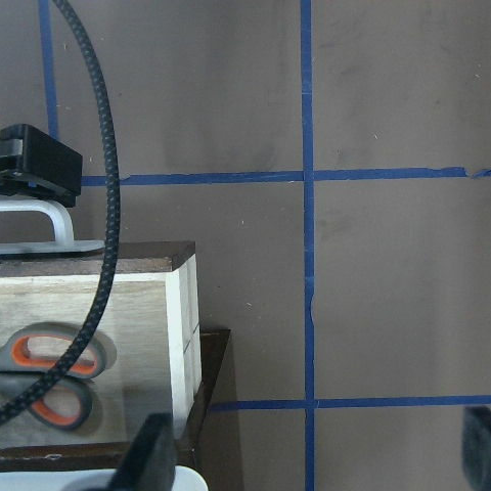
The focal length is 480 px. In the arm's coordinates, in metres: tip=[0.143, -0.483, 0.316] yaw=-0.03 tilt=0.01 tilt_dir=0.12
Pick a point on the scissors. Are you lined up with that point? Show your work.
Scissors: pixel (7, 368)
Spot straight below the gripper: (292, 271)
Error right in the picture ≈ -0.200 m
Error up in the picture ≈ -0.038 m
Picture right, in the arm's axes = (cos(yaw), sin(yaw)) = (cos(-0.03), sin(-0.03)) = (1.000, -0.030)
Picture up, in the arm's axes = (-sin(yaw), cos(yaw)) = (0.030, 1.000)
Move = error right × picture right + error up × picture up = -0.200 × (1.000, -0.030) + (-0.038) × (0.030, 1.000) = (-0.201, -0.032) m
New position = tip + move = (0.143, -0.483) + (-0.201, -0.032) = (-0.058, -0.515) m
Distance to move = √((-0.201)² + (-0.032)²) = 0.204 m
Lined up (within 0.02 m)? 0.204 ≥ 0.02, so no
